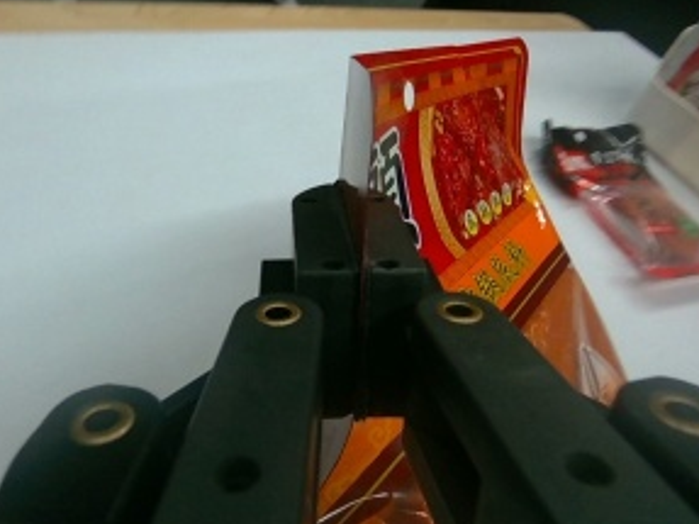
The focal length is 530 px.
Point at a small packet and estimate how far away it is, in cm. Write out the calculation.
Pixel: (595, 157)
Edges: (576, 129), (697, 273)
Size in the image = √((697 − 576)² + (273 − 129)²) = 188 px
Physical size ≈ 14.2 cm
Depth = focal length × physical size ÷ size in the image = 530 × 14.2 ÷ 188 = 40.0 cm
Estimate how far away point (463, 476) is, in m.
0.070
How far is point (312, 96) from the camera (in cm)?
38.0
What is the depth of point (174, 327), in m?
0.229
